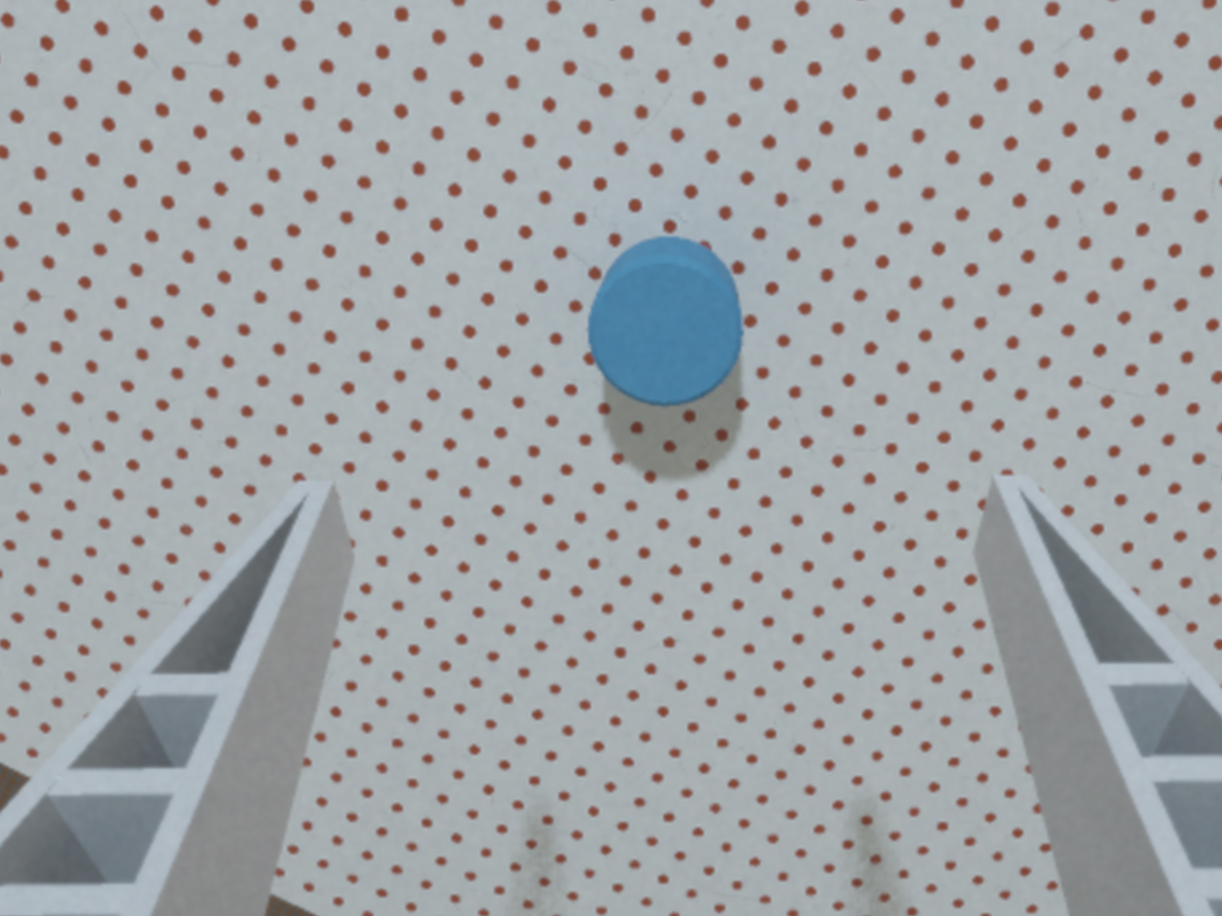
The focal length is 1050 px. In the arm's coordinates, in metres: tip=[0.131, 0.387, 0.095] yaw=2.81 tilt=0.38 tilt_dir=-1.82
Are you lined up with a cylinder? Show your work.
Cylinder: at (667, 323)
Where the gripper would land: (680, 319)
Offset right in the picture ≈ -0.003 m
Offset up in the picture ≈ -0.001 m
Picture right, in the arm's axes = (cos(yaw), sin(yaw)) = (cos(2.81), sin(2.81)) = (-0.946, 0.326)
Picture up, in the arm's axes = (-sin(yaw), cos(yaw)) = (-0.326, -0.946)
Move = offset right · picture right + offset up · picture up = -0.003 · (-0.946, 0.326) + (-0.001) · (-0.326, -0.946) = (0.003, 0.000) m
New position = tip + move = (0.131, 0.387) + (0.003, 0.000) = (0.134, 0.387) m
Distance to move = √(0.003² + 0.000²) = 0.003 m
Lined up (within 0.02 m)? 0.003 < 0.02, so yes
